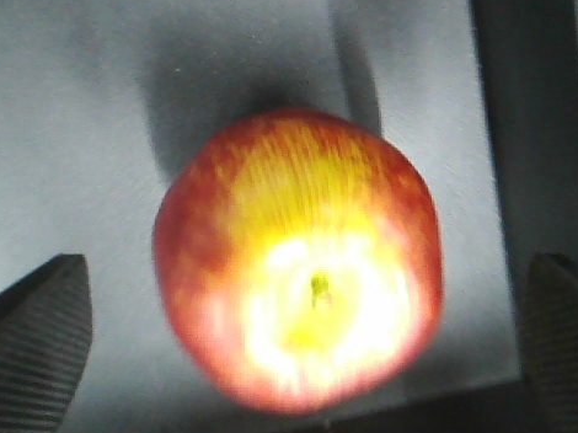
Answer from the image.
Quick check: width of the apple at x=296, y=234 (centimetres)? Format: JSON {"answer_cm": 7.0}
Range to the apple at x=296, y=234 (centimetres)? Format: JSON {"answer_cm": 13.8}
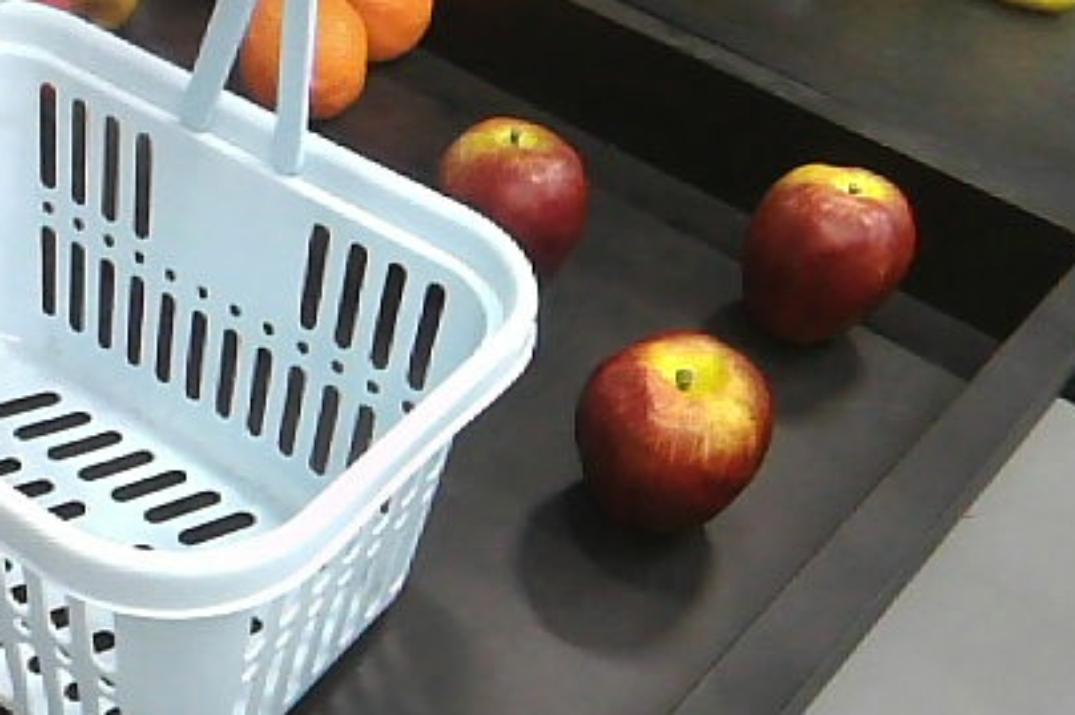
Range to the basket at x=91, y=362 (centimetres)? Format: JSON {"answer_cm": 57.2}
